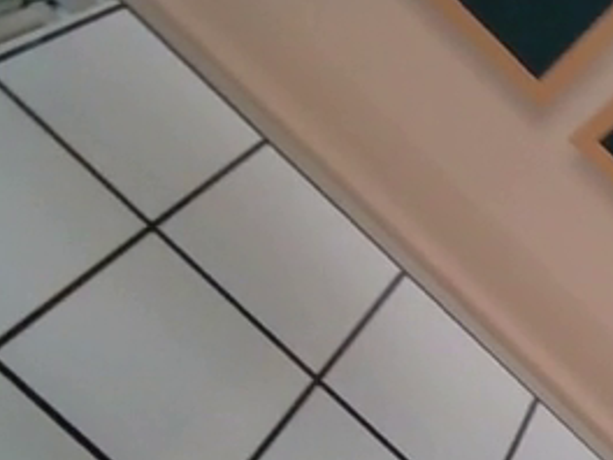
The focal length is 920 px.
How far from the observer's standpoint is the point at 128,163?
43.4 cm

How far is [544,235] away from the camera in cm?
48.1

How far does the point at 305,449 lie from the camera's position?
387 mm

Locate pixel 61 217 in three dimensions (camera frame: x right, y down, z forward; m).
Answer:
(-0.100, -0.004, 0.397)

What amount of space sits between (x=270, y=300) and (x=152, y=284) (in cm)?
5.7

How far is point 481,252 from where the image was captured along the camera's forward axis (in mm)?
504

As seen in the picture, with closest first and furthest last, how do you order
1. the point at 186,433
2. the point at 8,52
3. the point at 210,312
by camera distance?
the point at 186,433 → the point at 210,312 → the point at 8,52

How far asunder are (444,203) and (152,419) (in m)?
0.21

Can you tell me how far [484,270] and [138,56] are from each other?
0.21 m

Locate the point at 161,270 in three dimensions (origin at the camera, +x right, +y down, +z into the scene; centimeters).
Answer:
(-6.1, 1.8, 40.6)

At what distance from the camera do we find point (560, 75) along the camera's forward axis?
0.44 metres

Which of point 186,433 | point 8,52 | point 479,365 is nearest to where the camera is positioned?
point 186,433

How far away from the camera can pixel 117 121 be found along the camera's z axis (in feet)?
1.46

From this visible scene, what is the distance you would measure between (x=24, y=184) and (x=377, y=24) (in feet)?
0.63

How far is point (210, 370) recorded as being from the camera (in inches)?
15.26

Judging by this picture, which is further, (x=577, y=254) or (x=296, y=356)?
(x=577, y=254)

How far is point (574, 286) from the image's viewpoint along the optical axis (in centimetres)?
48.5

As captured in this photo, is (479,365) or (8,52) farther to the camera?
(479,365)

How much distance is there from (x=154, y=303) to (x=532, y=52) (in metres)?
0.21

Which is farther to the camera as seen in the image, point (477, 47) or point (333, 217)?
point (333, 217)

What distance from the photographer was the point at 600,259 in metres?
0.47

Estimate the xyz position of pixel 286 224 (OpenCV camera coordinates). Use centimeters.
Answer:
(-0.9, -0.2, 46.3)

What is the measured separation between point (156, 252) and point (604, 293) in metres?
0.23
